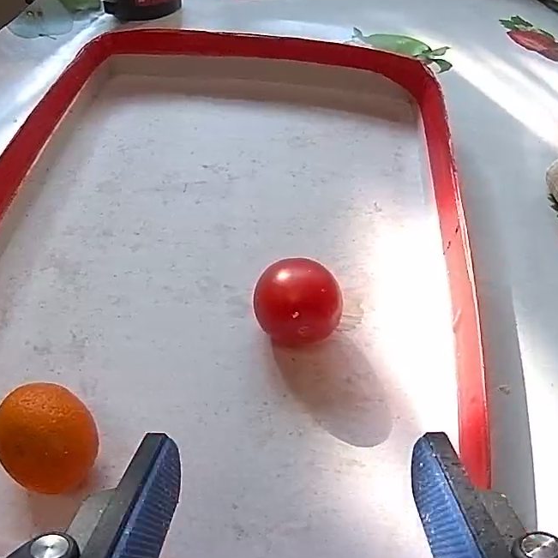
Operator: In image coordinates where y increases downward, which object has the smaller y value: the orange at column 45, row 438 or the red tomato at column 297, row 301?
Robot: the red tomato
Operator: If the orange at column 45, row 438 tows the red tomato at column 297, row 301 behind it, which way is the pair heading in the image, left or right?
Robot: left
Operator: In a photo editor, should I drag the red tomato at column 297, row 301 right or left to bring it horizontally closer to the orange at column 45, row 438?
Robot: left
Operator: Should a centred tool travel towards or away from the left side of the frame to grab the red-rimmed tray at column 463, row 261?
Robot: away from
